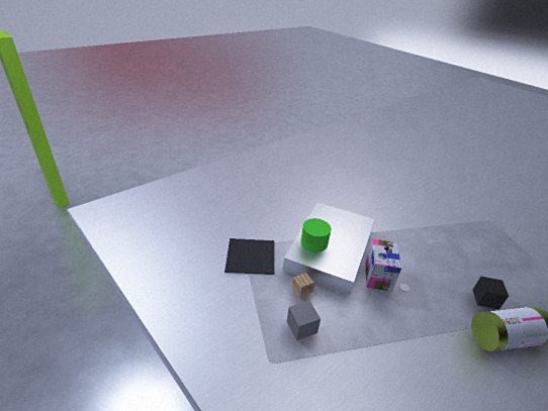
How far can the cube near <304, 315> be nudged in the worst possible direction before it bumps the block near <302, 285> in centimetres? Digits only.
3
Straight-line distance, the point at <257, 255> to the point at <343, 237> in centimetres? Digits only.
17
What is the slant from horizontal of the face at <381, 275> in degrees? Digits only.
90
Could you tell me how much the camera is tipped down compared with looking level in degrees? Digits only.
36
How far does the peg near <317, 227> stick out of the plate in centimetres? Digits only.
4
